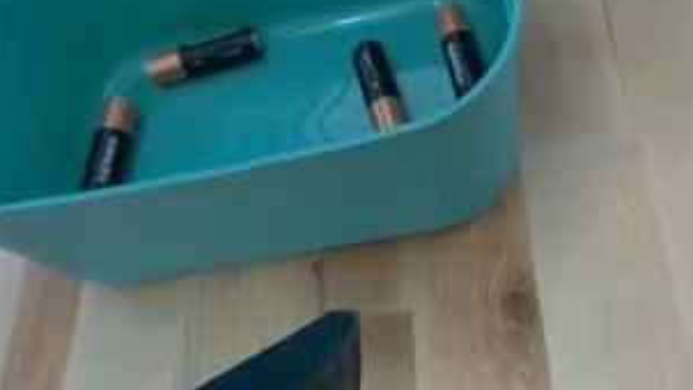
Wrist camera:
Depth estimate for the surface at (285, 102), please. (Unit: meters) 0.319
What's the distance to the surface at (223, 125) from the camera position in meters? 0.324
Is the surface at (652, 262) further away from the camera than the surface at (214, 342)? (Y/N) N
